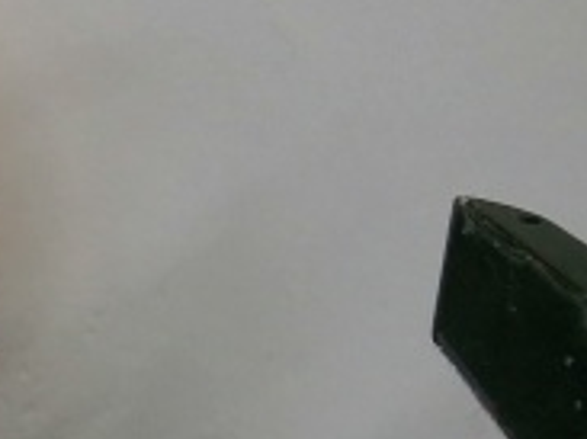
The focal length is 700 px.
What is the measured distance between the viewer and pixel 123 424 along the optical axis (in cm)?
15.0

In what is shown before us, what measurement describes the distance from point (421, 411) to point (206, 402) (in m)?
0.052

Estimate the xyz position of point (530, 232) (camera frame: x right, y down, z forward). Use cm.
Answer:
(3.1, 0.2, 10.0)

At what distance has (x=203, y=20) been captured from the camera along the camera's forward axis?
21.6 centimetres

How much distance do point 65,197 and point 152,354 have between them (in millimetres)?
47

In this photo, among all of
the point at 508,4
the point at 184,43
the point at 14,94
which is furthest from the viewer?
the point at 508,4

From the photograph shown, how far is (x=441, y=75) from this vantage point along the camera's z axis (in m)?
0.231

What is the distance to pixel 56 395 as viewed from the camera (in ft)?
0.487

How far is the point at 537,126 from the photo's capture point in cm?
23.1

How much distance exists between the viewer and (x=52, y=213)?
17.0 cm

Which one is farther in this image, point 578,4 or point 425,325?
point 578,4

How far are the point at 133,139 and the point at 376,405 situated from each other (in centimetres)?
9.4

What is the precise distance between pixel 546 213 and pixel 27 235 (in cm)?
14.6

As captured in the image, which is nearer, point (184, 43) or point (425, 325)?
point (425, 325)

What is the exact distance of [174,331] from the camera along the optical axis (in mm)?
164

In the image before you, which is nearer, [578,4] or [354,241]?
[354,241]

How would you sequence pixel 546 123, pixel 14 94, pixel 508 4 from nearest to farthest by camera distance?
1. pixel 14 94
2. pixel 546 123
3. pixel 508 4

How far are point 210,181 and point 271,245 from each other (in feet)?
0.079

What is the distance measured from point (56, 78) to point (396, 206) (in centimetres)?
10.2

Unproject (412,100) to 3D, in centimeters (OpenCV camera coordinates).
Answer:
(3.4, -3.6, 22.2)

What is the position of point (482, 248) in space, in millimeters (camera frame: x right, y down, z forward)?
(26, 4, 103)

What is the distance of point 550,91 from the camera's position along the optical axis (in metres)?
0.240

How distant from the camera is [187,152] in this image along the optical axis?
0.191 metres
